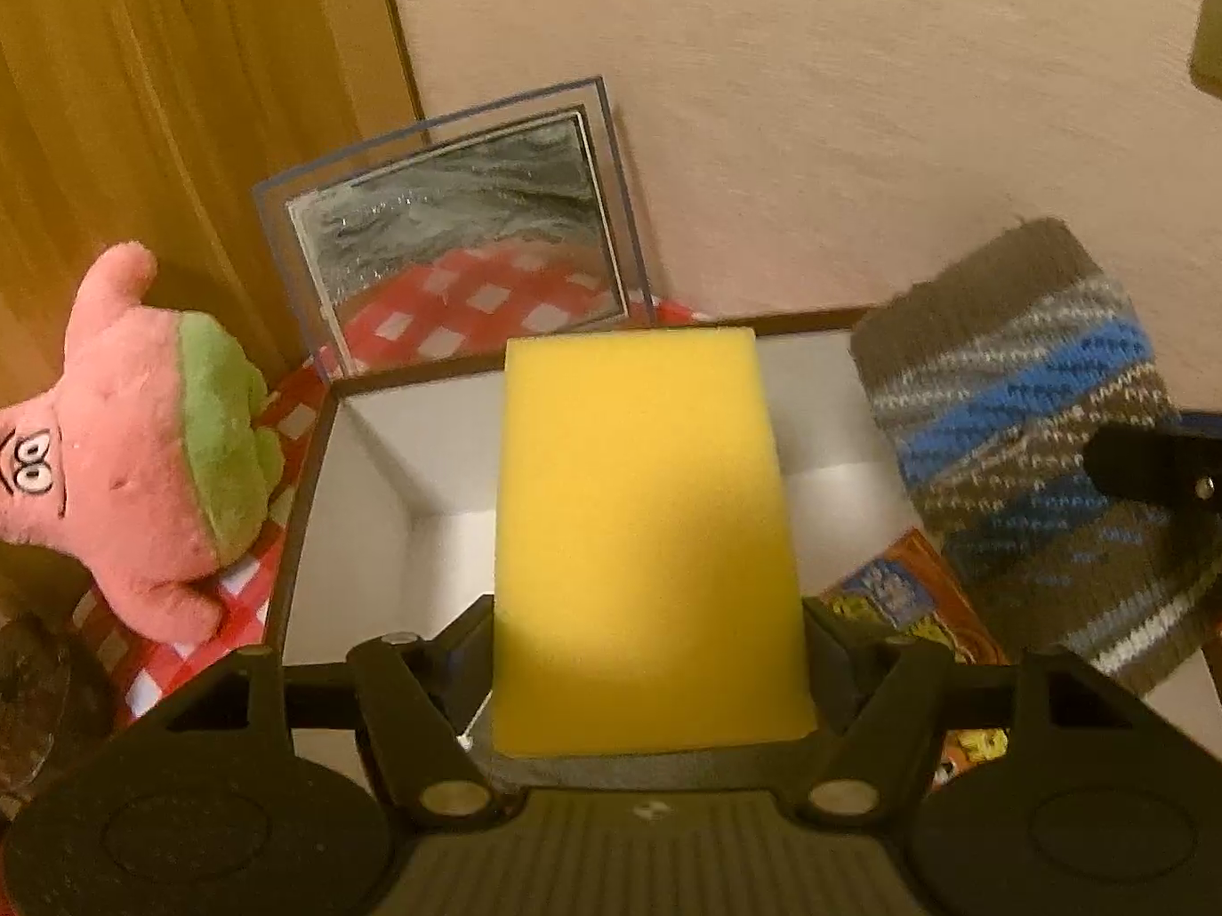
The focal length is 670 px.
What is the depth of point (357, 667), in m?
0.088
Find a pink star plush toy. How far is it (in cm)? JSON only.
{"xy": [128, 451], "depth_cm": 26.0}
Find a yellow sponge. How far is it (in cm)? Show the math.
Position in the image: (644, 523)
Edge pixels: (496, 549), (792, 535)
Size in the image = √((792 - 496)² + (549 - 535)²) = 296 px
Actual size ≈ 6.4 cm
Depth = focal length × actual size / size in the image = 670 × 6.4 / 296 = 14.5 cm
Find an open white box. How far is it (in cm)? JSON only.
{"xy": [359, 504], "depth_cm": 29.3}
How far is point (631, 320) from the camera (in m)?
0.428
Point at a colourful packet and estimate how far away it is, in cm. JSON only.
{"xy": [911, 603], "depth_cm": 30.4}
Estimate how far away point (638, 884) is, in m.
0.049
